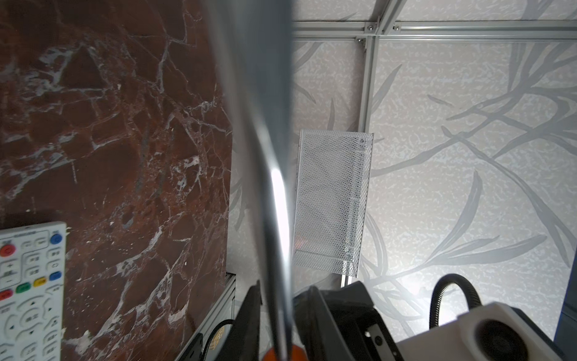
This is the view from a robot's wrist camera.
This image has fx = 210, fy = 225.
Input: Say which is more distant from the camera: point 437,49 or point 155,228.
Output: My answer is point 437,49.
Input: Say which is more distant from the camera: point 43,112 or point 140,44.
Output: My answer is point 140,44.
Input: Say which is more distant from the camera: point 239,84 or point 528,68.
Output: My answer is point 528,68.
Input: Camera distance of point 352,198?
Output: The depth is 23.8in.
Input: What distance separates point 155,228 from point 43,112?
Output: My estimate is 7.7in.
